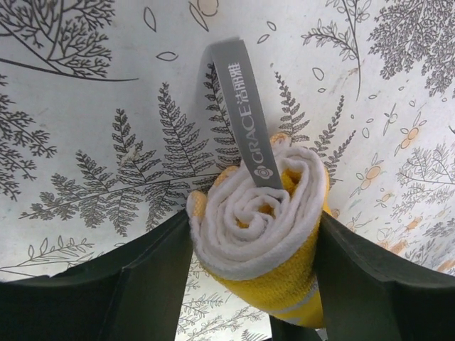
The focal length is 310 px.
| gripper lateral delta to the grey tag at (229,52) | left: 0.7 cm |
| fingertips to the grey tag at (229,52) along approach axis | 2.2 cm |
| gap fingertips the yellow towel at (254,224) | 2.7 cm |
